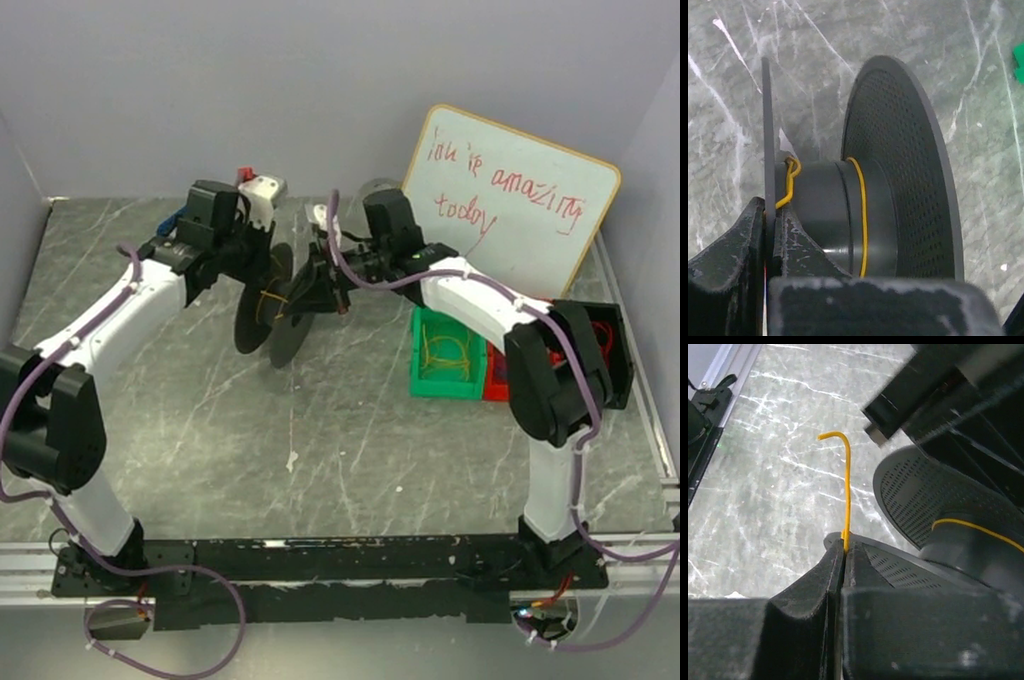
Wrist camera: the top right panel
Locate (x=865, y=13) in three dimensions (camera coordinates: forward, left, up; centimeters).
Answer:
(33.4, -0.8, 14.0)

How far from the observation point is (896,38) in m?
0.340

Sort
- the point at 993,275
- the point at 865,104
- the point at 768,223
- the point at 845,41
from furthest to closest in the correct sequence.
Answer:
1. the point at 993,275
2. the point at 845,41
3. the point at 865,104
4. the point at 768,223

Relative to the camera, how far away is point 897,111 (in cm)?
16.8

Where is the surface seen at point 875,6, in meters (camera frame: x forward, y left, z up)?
(0.336, -0.017, 0.148)

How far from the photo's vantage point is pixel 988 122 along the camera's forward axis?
35.9 centimetres

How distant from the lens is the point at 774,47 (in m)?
0.313

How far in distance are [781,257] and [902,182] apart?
0.092 m

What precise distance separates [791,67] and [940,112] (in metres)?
0.142

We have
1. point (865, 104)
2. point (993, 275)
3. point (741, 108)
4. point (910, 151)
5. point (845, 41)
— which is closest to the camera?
point (910, 151)

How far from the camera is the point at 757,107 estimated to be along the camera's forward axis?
0.308 m

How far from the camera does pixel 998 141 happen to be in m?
0.361

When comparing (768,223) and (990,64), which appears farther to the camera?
(990,64)

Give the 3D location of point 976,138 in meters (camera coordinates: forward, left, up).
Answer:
(0.356, -0.107, 0.028)

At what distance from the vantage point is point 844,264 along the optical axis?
176 millimetres

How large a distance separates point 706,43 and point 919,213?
24.7cm

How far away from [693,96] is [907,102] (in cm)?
21.4

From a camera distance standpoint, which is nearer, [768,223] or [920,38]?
[768,223]

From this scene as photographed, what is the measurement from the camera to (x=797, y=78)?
31.8 centimetres

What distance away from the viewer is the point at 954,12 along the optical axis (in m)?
0.354

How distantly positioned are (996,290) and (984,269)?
0.022 meters

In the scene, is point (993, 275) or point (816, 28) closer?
point (816, 28)

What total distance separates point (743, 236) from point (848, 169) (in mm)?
99
